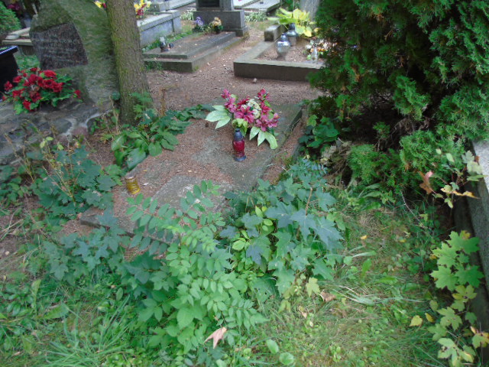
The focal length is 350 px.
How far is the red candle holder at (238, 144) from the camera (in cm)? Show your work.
Opposite edges: (237, 128), (239, 161)
Actual span ≈ 25.3 cm
Span in pixels = √((239 - 237)² + (161 - 128)²) = 33 px
Distance = focal length · actual span / span in pixels = 350 · 25.3 / 33 = 268.3 cm
